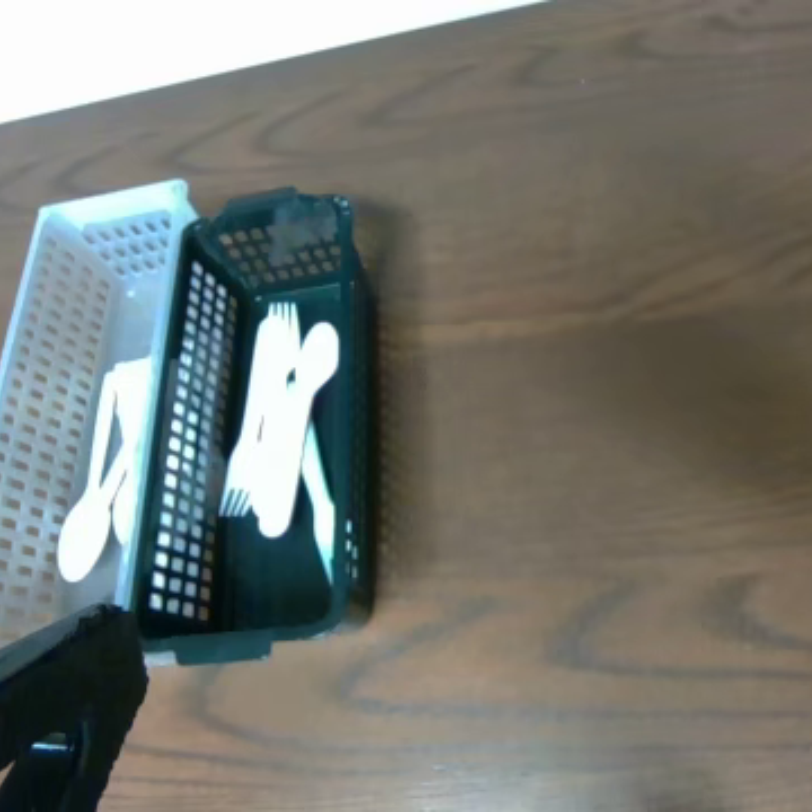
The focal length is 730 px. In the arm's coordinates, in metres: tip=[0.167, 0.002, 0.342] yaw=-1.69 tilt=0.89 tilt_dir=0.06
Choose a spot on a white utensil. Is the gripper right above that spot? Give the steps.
White utensil: at (287, 429)
Where the gripper would land: (618, 733)
Offset right in the image ≈ -0.212 m
Offset up in the image ≈ 0.192 m
Image right, in the arm's axes = (cos(yaw), sin(yaw)) = (cos(-1.69), sin(-1.69)) = (-0.119, -0.993)
Image up, in the arm's axes = (-sin(yaw), cos(yaw)) = (0.993, -0.119)
Move = offset right × image right + offset up × image up = -0.212 × (-0.119, -0.993) + 0.192 × (0.993, -0.119) = (0.216, 0.188) m
New position = tip + move = (0.167, 0.002) + (0.216, 0.188) = (0.383, 0.190) m
Length of the move = √(0.216² + 0.188²) = 0.286 m
Lined up (within 0.02 m)? 0.286 ≥ 0.02, so no
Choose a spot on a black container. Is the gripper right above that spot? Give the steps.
Black container: at (237, 594)
Where the gripper would land: (618, 733)
Offset right in the image ≈ -0.242 m
Offset up in the image ≈ 0.083 m
Image right, in the arm's axes = (cos(yaw), sin(yaw)) = (cos(-1.69), sin(-1.69)) = (-0.119, -0.993)
Image up, in the arm's axes = (-sin(yaw), cos(yaw)) = (0.993, -0.119)
Move = offset right × image right + offset up × image up = -0.242 × (-0.119, -0.993) + 0.083 × (0.993, -0.119) = (0.111, 0.230) m
New position = tip + move = (0.167, 0.002) + (0.111, 0.230) = (0.278, 0.232) m
Length of the move = √(0.111² + 0.230²) = 0.255 m
Lined up (within 0.02 m)? 0.255 ≥ 0.02, so no
